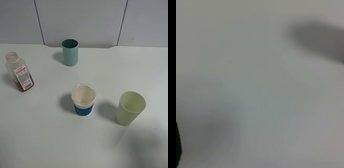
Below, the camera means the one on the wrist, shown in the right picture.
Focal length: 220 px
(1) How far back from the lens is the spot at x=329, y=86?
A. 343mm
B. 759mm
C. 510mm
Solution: A. 343mm
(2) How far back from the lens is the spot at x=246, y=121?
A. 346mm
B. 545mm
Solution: A. 346mm
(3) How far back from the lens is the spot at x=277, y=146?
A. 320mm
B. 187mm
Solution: A. 320mm
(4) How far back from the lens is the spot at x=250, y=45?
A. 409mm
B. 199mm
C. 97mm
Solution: A. 409mm
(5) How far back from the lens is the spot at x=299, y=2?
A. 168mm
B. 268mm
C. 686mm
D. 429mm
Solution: D. 429mm
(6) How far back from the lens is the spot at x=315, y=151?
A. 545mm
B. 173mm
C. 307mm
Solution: C. 307mm
